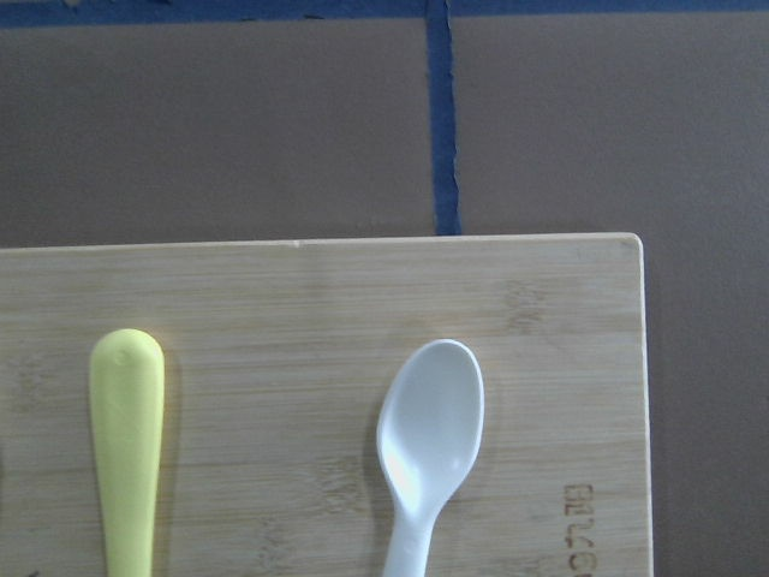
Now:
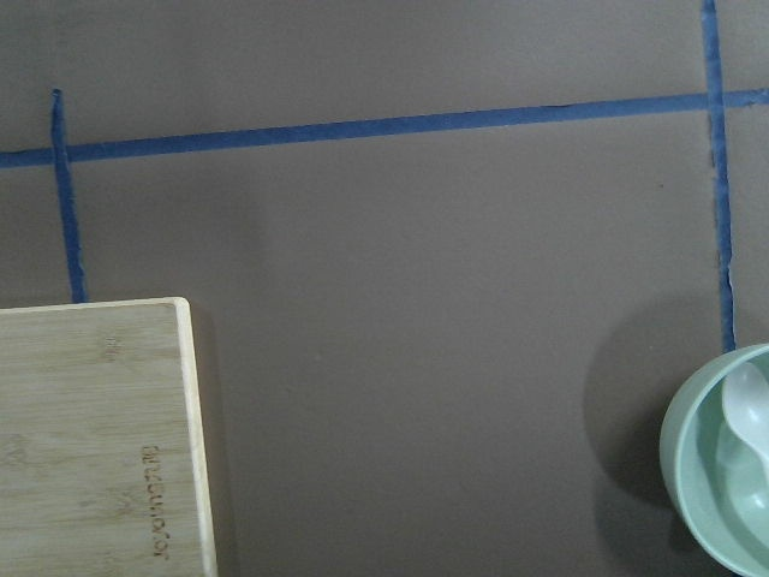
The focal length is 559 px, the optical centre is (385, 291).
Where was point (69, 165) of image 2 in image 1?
[450, 21]
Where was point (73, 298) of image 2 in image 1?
[438, 231]
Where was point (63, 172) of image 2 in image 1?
[439, 32]
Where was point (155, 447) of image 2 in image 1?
[588, 487]
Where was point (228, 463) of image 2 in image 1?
[673, 519]
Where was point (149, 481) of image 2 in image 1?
[572, 548]
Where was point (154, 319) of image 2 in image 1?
[603, 264]
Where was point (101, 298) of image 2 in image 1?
[486, 234]
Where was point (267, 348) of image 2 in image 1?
[741, 329]
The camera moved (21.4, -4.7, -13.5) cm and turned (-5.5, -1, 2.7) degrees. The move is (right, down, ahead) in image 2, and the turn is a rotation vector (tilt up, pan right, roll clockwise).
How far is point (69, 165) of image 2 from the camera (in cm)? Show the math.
Match in image 1: (450, 21)
Lens distortion: small
Without the rotation = (450, 21) rotated by (5.5, 1, -2.7) degrees = (449, -52)
Shift in x = 449 − 69 = 380 px
Pixels from centre = 449 − 385 = 64 px
Depth = (focal length × move right − pixels from centre × move ahead) / shift = (559 × 21.4 − 64 × (-13.5)) / 380 = (11962.6 − (-864)) / 380 = 12826.6 / 380 = 33.8 cm
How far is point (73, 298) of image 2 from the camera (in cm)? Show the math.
Match in image 1: (438, 231)
Lens distortion: small
Without the rotation = (438, 231) rotated by (5.5, 1, -2.7) degrees = (445, 173)
Shift in x = 445 − 73 = 372 px
Pixels from centre = 445 − 385 = 60 px
Depth = (focal length × move right − pixels from centre × move ahead) / shift = (559 × 21.4 − 60 × (-13.5)) / 372 = (11962.6 − (-810)) / 372 = 12772.6 / 372 = 34.3 cm
